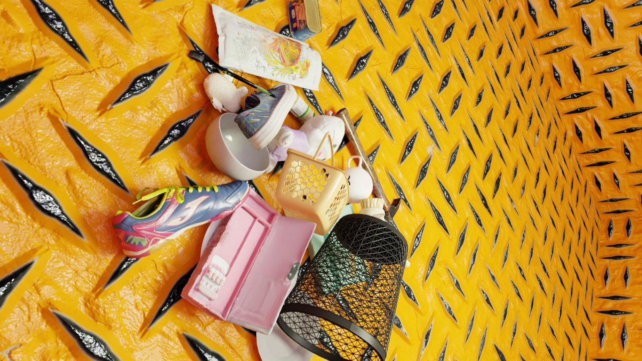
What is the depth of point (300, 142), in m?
0.95
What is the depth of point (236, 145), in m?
0.84
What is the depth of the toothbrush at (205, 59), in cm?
87.5
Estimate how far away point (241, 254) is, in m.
0.87
